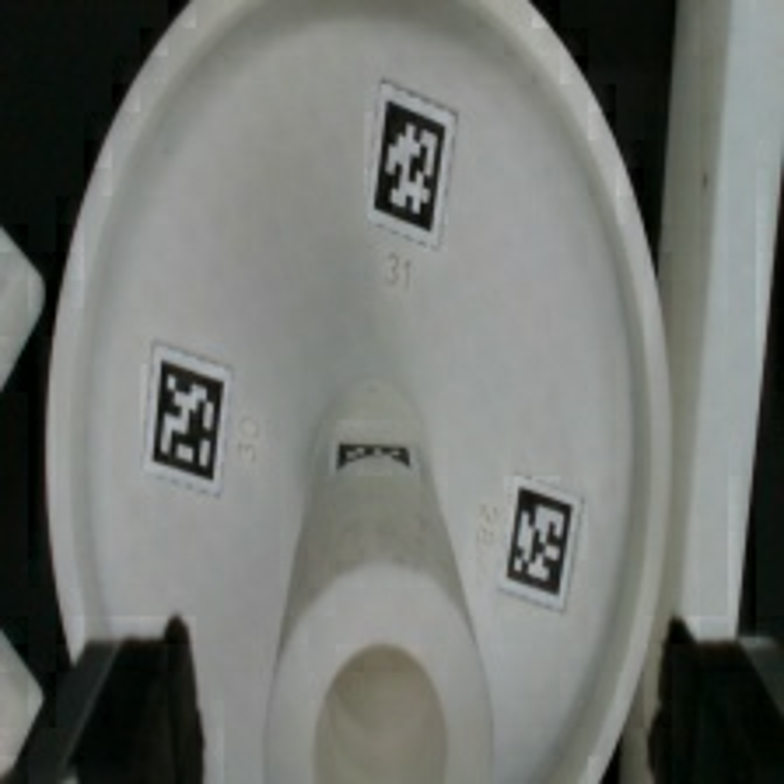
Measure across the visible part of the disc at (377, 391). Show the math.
Real size: about 19.4 cm
Opposite edges: (50, 391), (663, 391)
Size in the image = 663 - 50 = 613 px
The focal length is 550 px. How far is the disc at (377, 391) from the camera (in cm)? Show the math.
Distance = focal length * real size / size in the image = 550 * 19.4 / 613 = 17.4 cm
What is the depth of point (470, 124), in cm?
18.1
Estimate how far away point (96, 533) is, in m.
0.183
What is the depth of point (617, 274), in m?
0.187
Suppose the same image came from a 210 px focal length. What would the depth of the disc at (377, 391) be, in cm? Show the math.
Distance = focal length * real size / size in the image = 210 * 19.4 / 613 = 6.6 cm
